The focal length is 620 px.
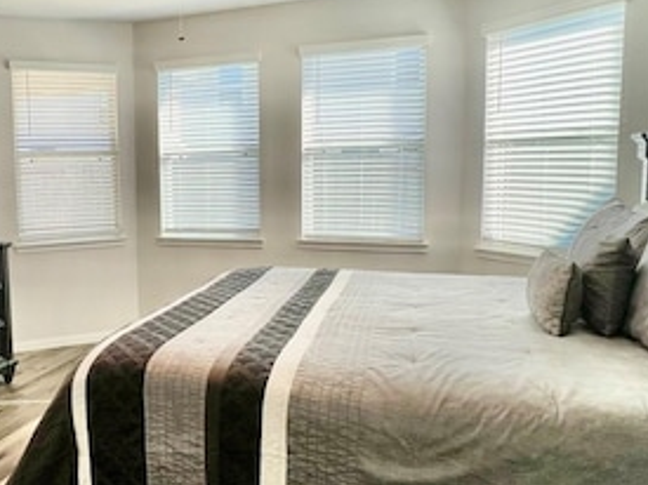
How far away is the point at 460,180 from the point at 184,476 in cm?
348

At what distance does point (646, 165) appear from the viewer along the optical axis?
11.6 ft

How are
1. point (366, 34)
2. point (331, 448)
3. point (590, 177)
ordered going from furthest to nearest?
point (366, 34)
point (590, 177)
point (331, 448)

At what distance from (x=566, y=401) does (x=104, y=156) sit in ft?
13.8

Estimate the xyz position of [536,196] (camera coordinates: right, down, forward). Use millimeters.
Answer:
(1239, -296, 4328)

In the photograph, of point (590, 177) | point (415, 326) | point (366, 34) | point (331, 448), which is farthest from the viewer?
point (366, 34)

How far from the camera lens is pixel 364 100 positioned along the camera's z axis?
4.87 m

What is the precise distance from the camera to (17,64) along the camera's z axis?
443 centimetres

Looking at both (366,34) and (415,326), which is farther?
(366,34)

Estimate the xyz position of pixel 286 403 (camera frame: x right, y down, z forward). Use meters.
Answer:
(-0.12, 0.45, 1.79)

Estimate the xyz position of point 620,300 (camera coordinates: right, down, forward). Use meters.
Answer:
(0.95, 0.19, 2.44)

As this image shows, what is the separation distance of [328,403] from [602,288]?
116cm

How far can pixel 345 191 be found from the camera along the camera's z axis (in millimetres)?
4971

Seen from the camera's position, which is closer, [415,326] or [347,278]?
[415,326]

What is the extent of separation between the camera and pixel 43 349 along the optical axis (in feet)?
15.5

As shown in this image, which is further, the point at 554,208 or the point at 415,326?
the point at 554,208

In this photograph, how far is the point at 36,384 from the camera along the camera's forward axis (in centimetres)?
395

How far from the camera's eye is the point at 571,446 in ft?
5.57

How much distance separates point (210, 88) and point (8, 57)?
1.64 meters

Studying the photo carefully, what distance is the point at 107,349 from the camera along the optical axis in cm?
198

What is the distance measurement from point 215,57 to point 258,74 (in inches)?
14.8

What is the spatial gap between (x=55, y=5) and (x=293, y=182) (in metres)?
2.26

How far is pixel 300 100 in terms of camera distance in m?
4.94
